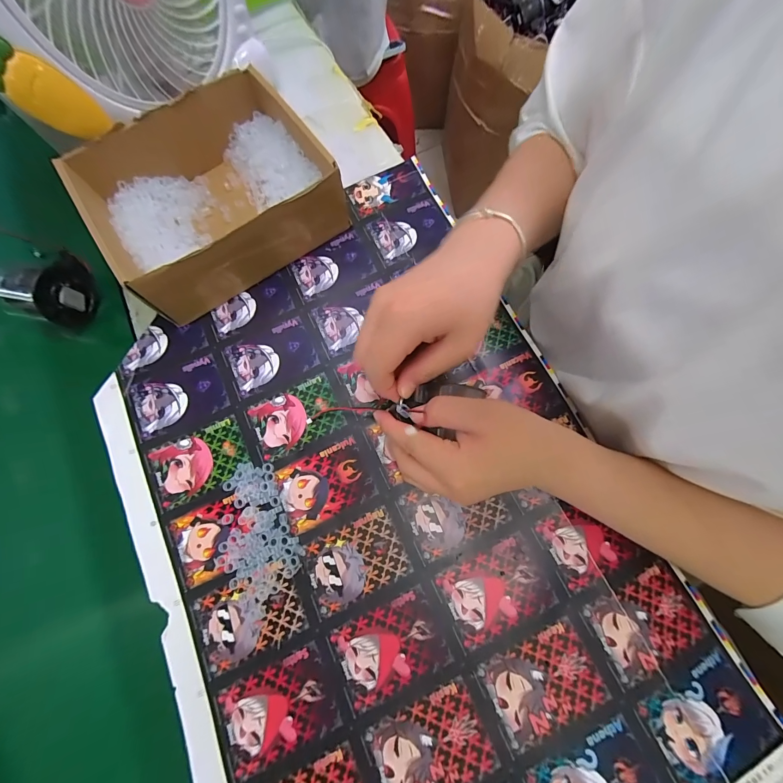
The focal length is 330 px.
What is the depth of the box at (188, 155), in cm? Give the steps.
Opposite edges: (100, 251), (313, 132)
Real size ≈ 24.4 cm
Size in the image = √((313 - 100)² + (251 - 132)²) = 244 px
Distance from the camera = focal length · real size / size in the image = 330 · 24.4 / 244 = 33.0 cm
